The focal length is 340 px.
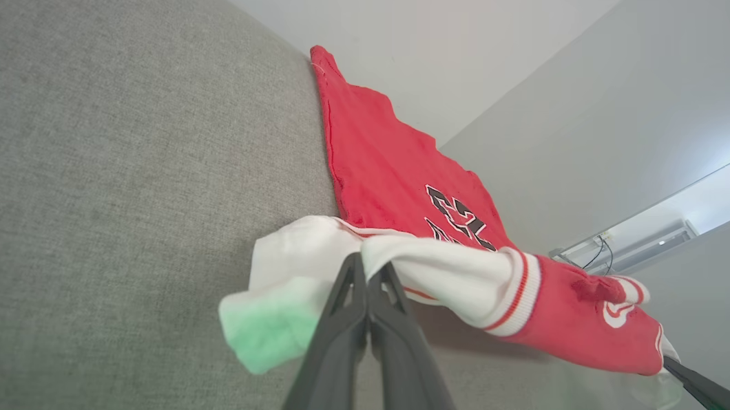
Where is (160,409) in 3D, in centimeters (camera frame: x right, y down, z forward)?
(-8.4, 8.5, 13.7)

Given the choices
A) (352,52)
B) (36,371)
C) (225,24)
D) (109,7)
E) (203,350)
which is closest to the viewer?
(36,371)

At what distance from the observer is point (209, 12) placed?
320mm

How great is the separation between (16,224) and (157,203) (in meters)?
0.055

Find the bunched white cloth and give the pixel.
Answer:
(303, 251)

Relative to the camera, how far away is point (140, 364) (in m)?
0.140

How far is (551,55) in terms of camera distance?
0.647 meters

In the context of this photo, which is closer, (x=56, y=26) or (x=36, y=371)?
(x=36, y=371)

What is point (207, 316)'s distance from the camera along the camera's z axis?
16.5cm

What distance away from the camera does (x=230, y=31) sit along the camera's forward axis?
318 mm

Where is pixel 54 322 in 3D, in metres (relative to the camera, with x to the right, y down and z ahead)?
(-0.122, 0.046, 0.129)

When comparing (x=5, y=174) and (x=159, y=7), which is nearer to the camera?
(x=5, y=174)

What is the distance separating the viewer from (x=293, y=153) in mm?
262

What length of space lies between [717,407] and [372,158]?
41.1cm

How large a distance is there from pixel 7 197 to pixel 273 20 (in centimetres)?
48.8

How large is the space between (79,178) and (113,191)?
15mm

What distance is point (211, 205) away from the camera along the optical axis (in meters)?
0.196

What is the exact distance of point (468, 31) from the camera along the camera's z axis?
58.9 cm
